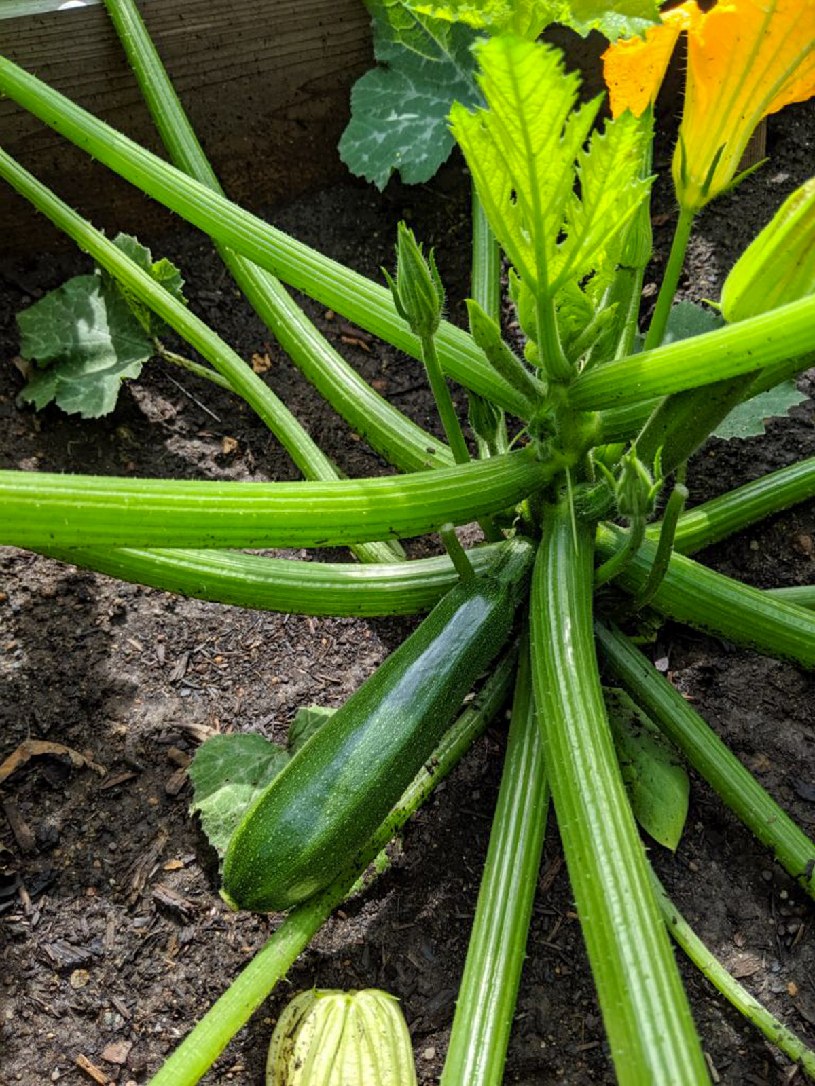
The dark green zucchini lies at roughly 601mm from the camera.
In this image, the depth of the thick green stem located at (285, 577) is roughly 637mm.
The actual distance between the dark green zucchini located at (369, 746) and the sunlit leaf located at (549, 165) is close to 234mm.
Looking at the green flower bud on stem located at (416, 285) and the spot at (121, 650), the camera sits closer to the green flower bud on stem located at (416, 285).
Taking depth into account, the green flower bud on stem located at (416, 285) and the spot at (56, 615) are 275mm apart.
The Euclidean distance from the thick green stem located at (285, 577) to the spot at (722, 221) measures 369mm.
